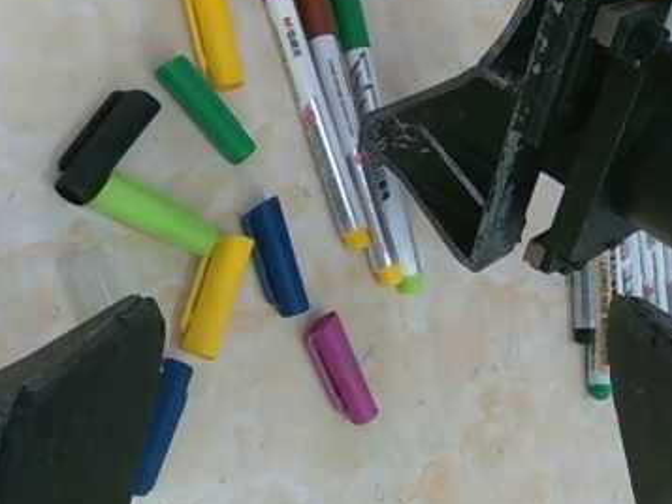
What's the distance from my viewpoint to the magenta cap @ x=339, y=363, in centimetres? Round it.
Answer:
29
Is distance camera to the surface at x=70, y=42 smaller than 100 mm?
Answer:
No.
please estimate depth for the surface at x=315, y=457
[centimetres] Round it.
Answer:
29
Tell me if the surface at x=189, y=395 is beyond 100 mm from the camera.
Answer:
Yes.
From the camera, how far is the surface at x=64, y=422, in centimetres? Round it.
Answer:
11
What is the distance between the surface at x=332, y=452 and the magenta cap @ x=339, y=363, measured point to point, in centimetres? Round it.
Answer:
3
